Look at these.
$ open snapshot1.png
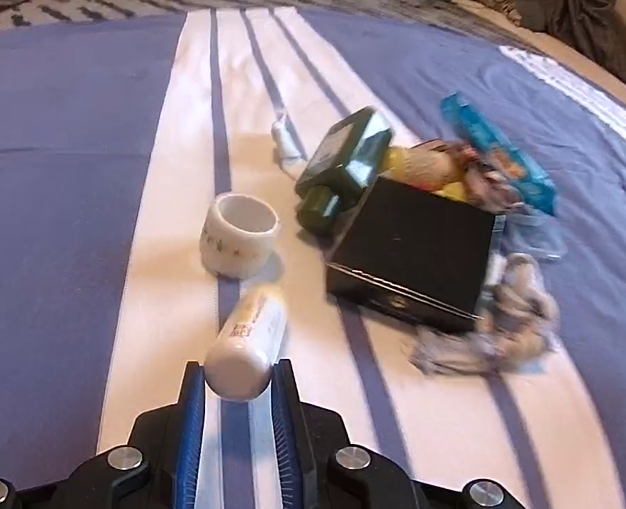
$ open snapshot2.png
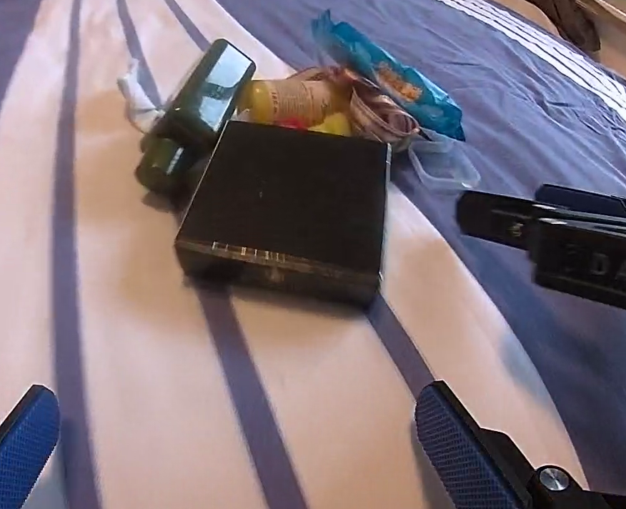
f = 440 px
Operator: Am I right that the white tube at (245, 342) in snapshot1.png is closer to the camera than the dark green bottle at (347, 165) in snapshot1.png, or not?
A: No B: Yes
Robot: B
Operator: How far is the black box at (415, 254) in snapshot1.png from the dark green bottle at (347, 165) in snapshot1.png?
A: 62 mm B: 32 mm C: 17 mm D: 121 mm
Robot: A
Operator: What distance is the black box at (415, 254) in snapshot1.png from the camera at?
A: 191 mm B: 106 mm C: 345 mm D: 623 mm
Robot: A
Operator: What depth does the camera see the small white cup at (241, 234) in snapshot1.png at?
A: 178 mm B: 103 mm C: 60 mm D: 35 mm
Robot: A
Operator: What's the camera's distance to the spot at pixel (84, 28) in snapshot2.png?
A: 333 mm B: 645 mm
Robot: A
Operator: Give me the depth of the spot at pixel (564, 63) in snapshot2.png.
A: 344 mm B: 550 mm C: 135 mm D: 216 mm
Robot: B
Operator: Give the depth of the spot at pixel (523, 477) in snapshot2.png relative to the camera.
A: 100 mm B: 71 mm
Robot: B
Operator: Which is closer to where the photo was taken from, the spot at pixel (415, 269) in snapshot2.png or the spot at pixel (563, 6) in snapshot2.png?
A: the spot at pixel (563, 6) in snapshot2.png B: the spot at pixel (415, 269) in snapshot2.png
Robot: B
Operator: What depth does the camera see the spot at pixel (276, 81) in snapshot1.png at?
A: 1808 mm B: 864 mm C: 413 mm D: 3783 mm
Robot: C
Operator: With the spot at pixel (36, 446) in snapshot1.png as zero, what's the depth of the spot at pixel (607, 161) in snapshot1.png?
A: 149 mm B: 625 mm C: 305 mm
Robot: C
